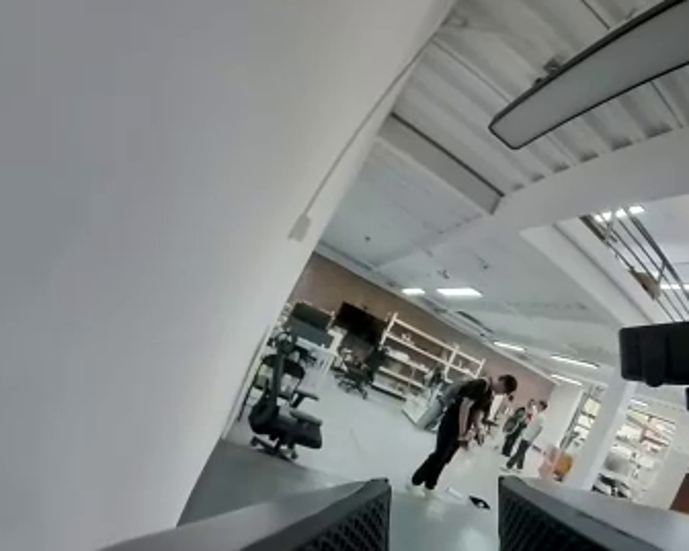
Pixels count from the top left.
I'd like to know the distance between the spot at (655, 168) and the spot at (460, 175). [feet] Leave out the unit.
Answer: 4.8
Identify the one closer to the camera: the spot at (587, 146) or the spot at (460, 175).
Answer: spot at (587, 146)
distance camera the spot at (396, 134)
[feet] Leave out the unit.
Answer: 7.6
distance camera the spot at (636, 125)
[feet] Leave out the unit.
Answer: 3.4
